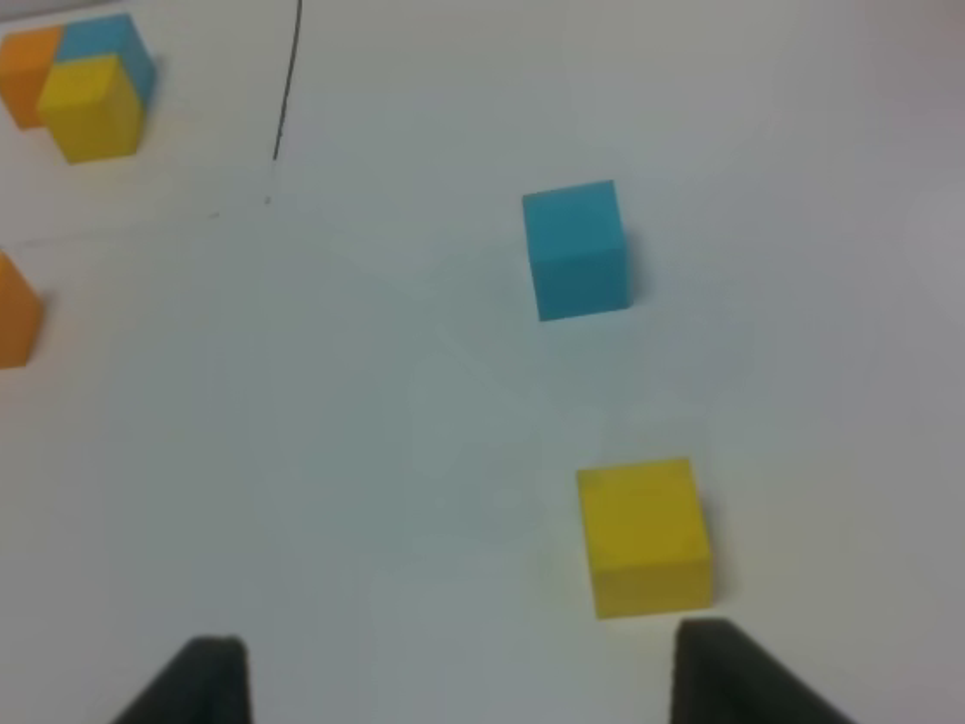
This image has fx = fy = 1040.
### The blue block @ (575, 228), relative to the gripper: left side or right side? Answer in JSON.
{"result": "right"}

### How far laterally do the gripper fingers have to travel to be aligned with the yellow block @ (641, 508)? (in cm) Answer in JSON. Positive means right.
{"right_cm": 8}

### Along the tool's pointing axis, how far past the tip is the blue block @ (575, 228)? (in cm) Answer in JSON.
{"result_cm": 34}

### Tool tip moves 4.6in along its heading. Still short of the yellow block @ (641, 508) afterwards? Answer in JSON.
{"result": true}

